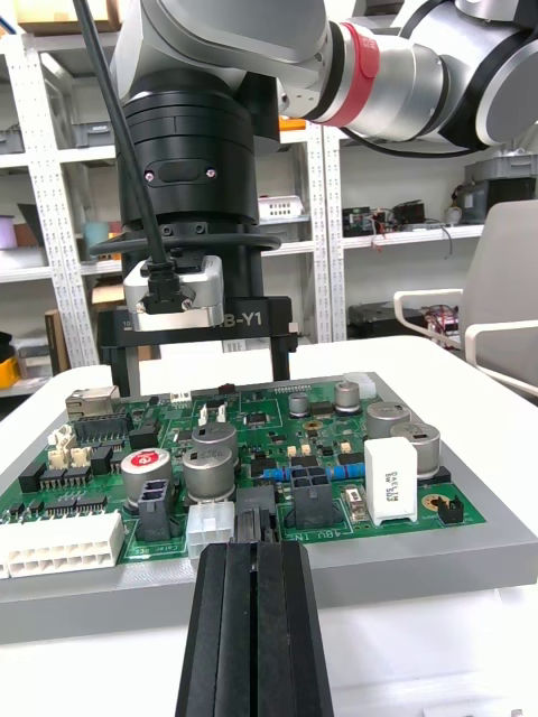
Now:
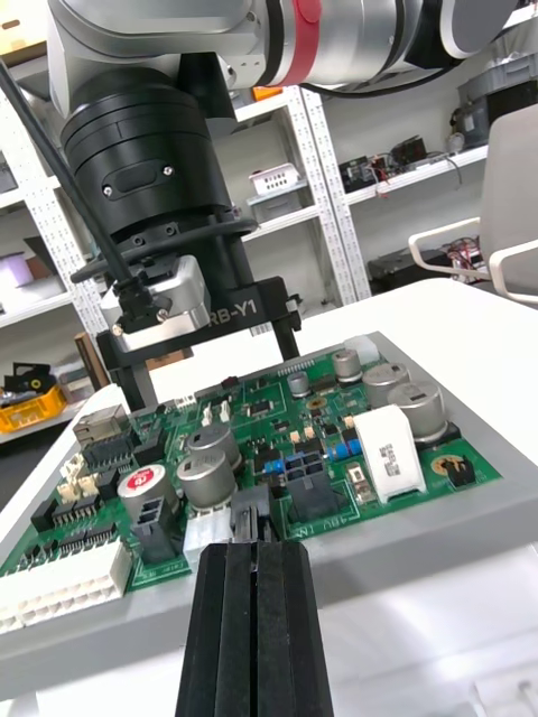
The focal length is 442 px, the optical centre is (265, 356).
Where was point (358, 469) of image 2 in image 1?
[355, 491]
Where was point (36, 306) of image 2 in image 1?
[14, 273]
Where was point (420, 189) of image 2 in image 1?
[413, 251]
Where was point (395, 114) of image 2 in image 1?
[404, 176]
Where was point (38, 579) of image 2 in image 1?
[31, 534]
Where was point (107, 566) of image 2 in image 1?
[106, 533]
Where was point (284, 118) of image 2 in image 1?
[300, 152]
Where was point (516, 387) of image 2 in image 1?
[477, 452]
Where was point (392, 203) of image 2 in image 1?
[384, 257]
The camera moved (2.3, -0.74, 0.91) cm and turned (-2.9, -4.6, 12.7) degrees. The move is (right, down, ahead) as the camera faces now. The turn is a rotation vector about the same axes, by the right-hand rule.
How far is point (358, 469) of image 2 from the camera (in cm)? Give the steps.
Same point in image 1: (355, 491)
Lens distortion: small
Corrected for the turn = (355, 491) rotated by (2.9, 4.6, -12.7) degrees = (416, 443)
Shift in x = 416 - 358 = 58 px
Pixels from centre = 416 - 265 = 151 px
Depth = (focal length × move right - pixels from centre × move ahead) / shift = (442 × 2.3 - 151 × 0.91) / 58 = (1016.6 - 137.41) / 58 = 879.19 / 58 = 15.2 cm
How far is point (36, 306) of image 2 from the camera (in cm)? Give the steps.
Same point in image 1: (14, 273)
Lens distortion: small
Corrected for the turn = (14, 273) rotated by (2.9, 4.6, -12.7) degrees = (43, 305)
Shift in x = 43 - 36 = 7 px, too small to triangulate
Estimated depth ≈ 240.7 cm
